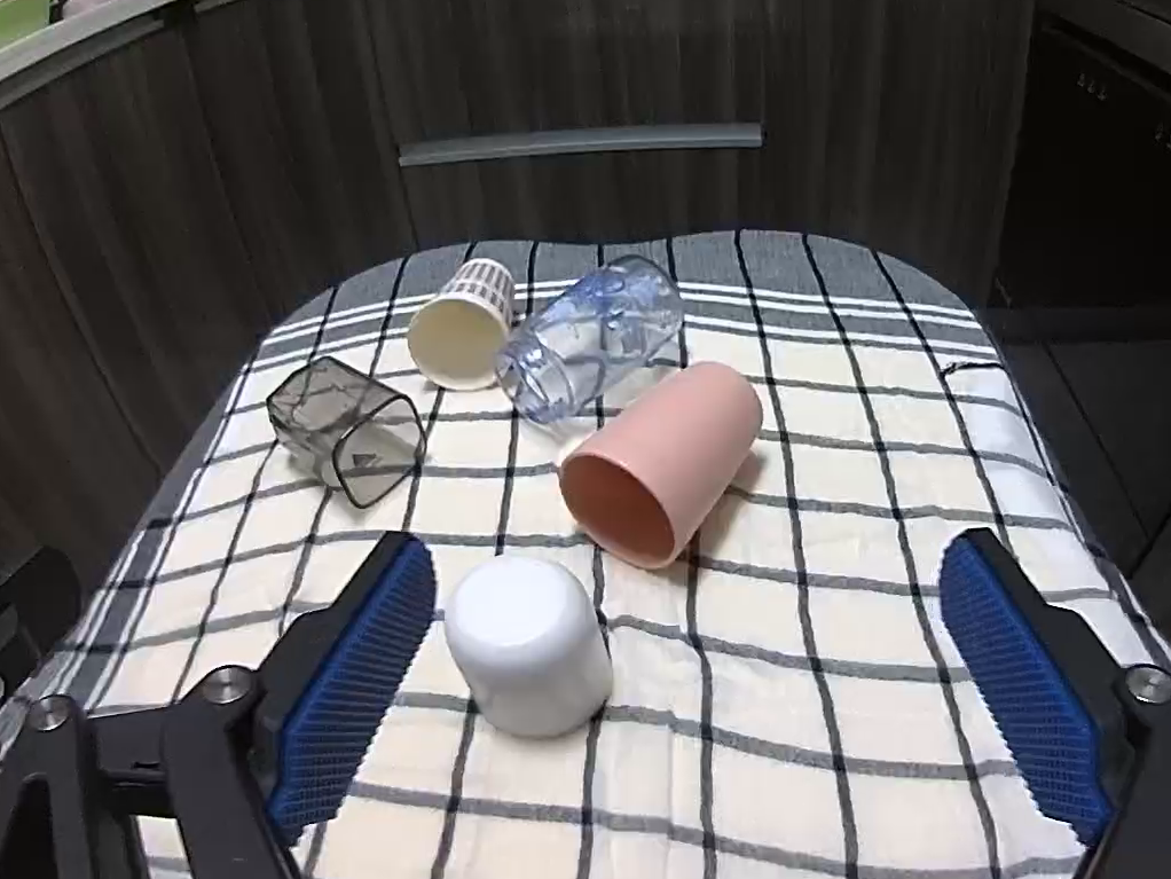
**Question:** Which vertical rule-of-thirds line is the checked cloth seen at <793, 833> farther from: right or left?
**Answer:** Left.

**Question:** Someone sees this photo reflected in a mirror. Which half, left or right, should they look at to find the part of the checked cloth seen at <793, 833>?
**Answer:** Left.

